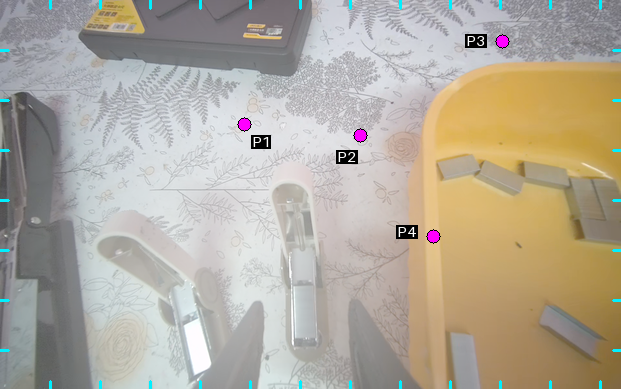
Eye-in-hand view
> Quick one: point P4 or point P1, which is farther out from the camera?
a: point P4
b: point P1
b
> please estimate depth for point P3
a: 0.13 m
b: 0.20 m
b
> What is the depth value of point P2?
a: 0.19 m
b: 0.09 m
a
